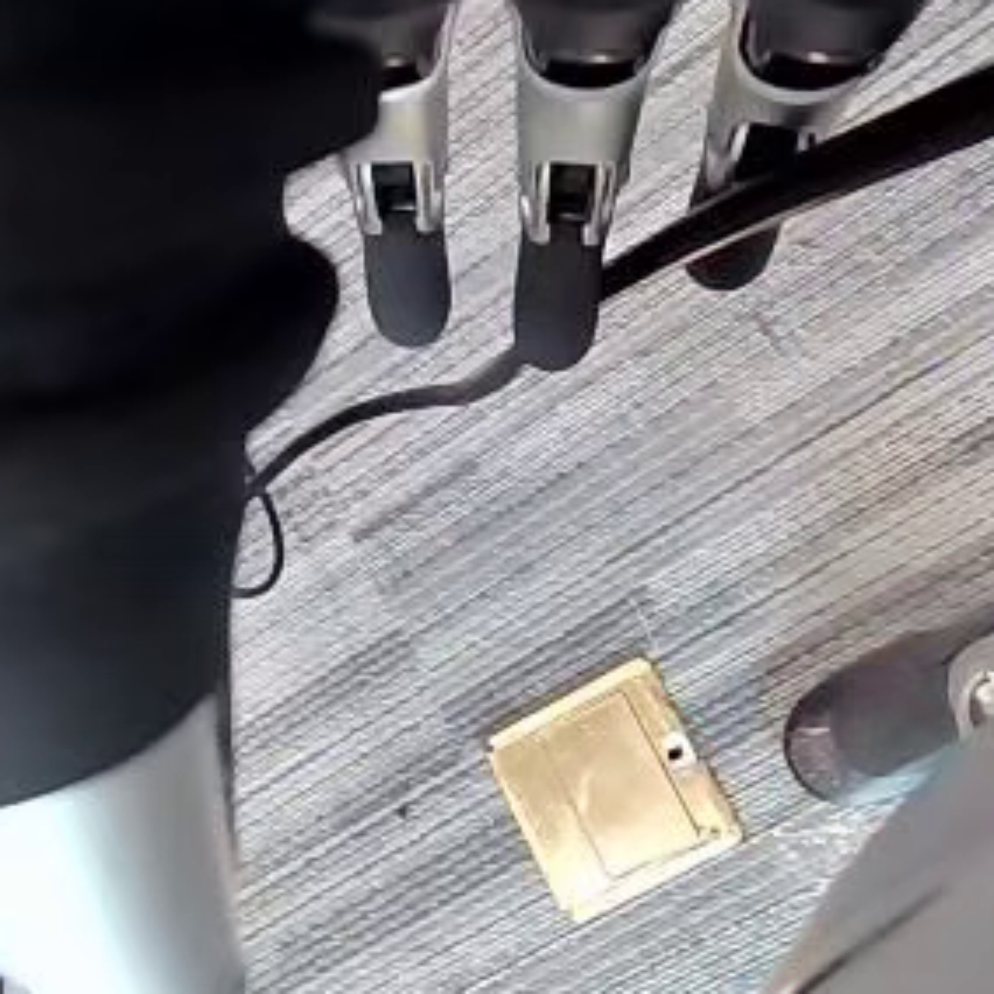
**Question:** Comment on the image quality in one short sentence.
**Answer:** The image is brightly lit but soft and somewhat blurry.

**Question:** 27 cm of clearance, enough for the brass floor plate located at column 617, row 789? True or false?
**Answer:** True

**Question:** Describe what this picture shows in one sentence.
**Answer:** A gold-coloured square plate is set in a grey streaked floor, with black and grey gripper-like parts around the edges and a dark cable running across the view.

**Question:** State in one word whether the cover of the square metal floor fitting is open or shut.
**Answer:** Shut

